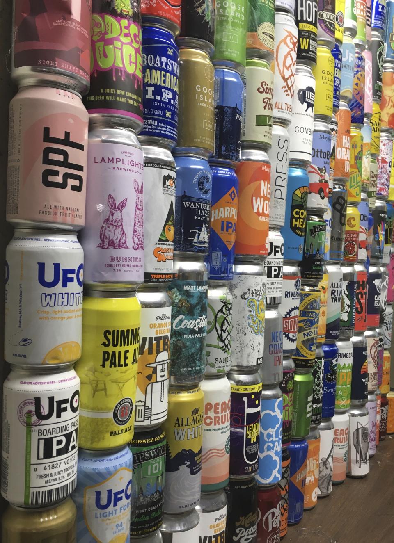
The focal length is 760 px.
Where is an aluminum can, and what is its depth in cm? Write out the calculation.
Location: (115, 209)
Opposite edges: (115, 128), (115, 288)
Span in pixels = 288 - 128 = 160 px
Real span ≈ 15.6 cm
Depth = focal length * real span / span in pixels = 760 * 15.6 / 160 = 74.1 cm
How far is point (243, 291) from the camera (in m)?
0.97
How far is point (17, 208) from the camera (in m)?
0.69
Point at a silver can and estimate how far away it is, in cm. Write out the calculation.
Location: (248, 311)
Opposite edges: (247, 366), (249, 257)
Span in pixels = sqrt((249 - 247)^2 + (366 - 257)^2) = 109 px
Real span ≈ 13.9 cm
Depth = focal length * real span / span in pixels = 760 * 13.9 / 109 = 96.9 cm
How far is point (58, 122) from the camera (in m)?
0.69
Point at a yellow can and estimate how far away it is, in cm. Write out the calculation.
Location: (108, 368)
Opposite edges: (104, 448), (113, 291)
Span in pixels = sqrt((113 - 104)^2 + (448 - 291)^2) = 157 px
Real span ≈ 15.5 cm
Depth = focal length * real span / span in pixels = 760 * 15.5 / 157 = 75.0 cm
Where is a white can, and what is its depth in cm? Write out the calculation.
Location: (43, 298)
Opposite edges: (40, 365), (44, 231)
Span in pixels = sqrt((44 - 40)^2 + (365 - 231)^2) = 134 px
Real span ≈ 12.3 cm
Depth = focal length * real span / span in pixels = 760 * 12.3 / 134 = 69.8 cm
